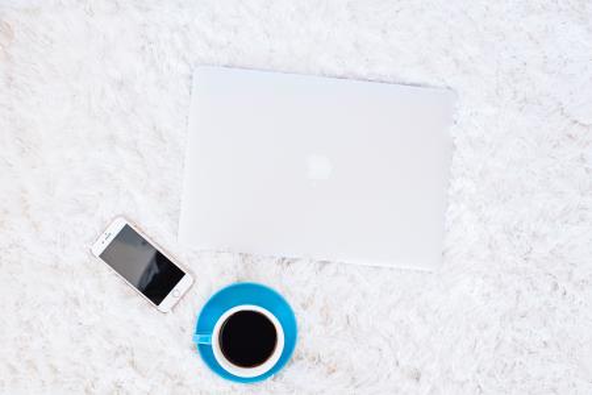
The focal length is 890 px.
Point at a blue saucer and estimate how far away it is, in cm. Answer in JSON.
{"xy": [246, 298], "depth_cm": 120.1}
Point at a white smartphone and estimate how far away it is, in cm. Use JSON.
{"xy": [142, 265], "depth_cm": 121.7}
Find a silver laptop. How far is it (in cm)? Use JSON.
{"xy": [316, 167], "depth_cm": 119.5}
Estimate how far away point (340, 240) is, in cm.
120.6
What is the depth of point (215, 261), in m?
1.219
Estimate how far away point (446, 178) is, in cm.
121.1
